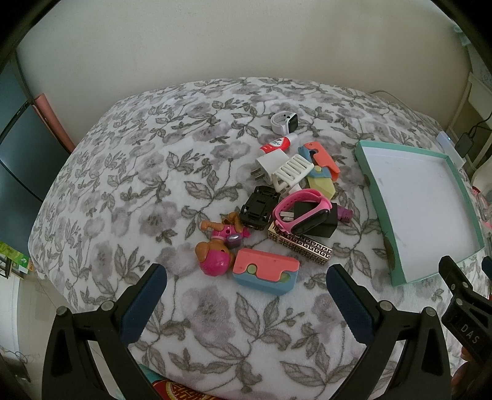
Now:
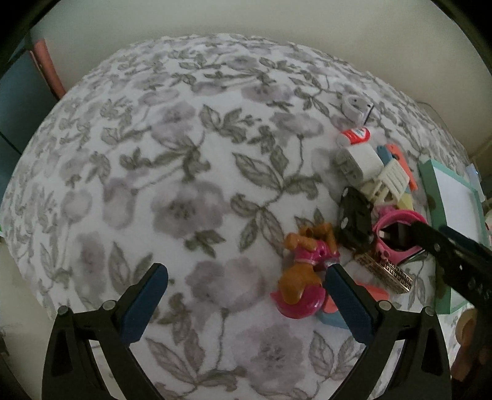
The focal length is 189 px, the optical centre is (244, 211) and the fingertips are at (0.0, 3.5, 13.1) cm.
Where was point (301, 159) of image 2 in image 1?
[228, 176]
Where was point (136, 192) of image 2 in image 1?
[130, 214]
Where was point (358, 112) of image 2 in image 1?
[279, 126]
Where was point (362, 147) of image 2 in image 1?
[272, 153]
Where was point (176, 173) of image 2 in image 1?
[151, 199]
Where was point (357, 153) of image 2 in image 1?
[265, 160]
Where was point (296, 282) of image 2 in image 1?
[203, 248]
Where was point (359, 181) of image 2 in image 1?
[270, 180]
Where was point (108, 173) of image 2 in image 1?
[113, 204]
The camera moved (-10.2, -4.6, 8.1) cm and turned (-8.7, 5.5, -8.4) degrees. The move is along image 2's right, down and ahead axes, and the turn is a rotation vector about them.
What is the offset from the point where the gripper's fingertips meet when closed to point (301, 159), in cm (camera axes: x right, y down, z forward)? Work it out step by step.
Same point in image 1: (228, 176)
Lens distortion: small
Without the rotation = (228, 176) rotated by (8.7, -5.5, 8.4) degrees = (216, 141)
Shift in x = 216 − 301 = -85 px
Pixels from centre = 216 − 244 = -28 px
Depth = (focal length × move right − pixels from centre × move ahead) / shift = (189 × (-10.2) − (-28) × 8.1) / (-85) = (-1927.8 − (-226.8)) / (-85) = -1701 / (-85) = 20.0 cm
Right of the camera ≈ 6.3 cm
Down from the camera ≈ -5.8 cm
Offset = (right, down, depth) − fingertips = (6.3, -5.8, 20.0) − (0.0, 3.5, 13.1) = (6.3, -9.3, 6.9) cm
Between the fingers? no
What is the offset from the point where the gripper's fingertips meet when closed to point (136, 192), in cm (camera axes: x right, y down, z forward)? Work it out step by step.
Same point in image 1: (130, 214)
Lens distortion: too large to triangulate
Estimated depth ≈ 17.2 cm
Right of the camera ≈ -11.3 cm
Down from the camera ≈ -2.0 cm
Offset = (right, down, depth) − fingertips = (-11.3, -2.0, 17.2) − (0.0, 3.5, 13.1) = (-11.3, -5.5, 4.1) cm
Between the fingers? no
